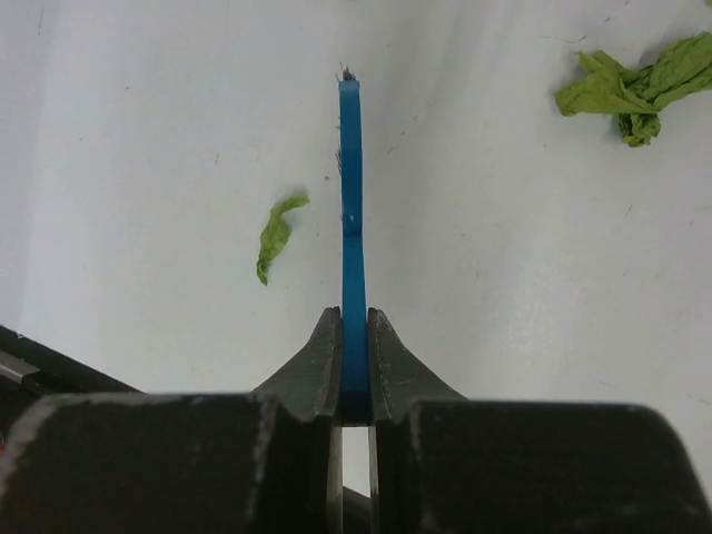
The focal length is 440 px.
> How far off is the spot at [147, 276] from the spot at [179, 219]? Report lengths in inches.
2.6
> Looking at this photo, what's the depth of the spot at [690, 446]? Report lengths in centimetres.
30.9
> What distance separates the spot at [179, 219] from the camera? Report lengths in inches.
15.6
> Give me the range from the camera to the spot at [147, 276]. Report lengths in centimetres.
41.0
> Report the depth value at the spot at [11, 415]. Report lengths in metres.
0.449
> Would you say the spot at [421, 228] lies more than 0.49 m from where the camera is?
no
